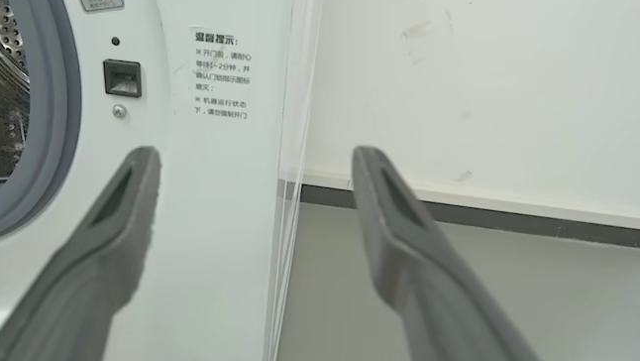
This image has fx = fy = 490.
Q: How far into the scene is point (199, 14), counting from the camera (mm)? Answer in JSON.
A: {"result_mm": 234}
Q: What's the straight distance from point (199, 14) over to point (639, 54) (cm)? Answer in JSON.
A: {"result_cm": 83.7}
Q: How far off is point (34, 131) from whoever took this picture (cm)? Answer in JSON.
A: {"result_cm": 29.5}
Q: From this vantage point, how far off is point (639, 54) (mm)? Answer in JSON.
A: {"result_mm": 834}
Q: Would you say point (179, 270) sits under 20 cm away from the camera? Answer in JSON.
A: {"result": false}
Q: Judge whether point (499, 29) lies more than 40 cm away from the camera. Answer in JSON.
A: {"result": true}
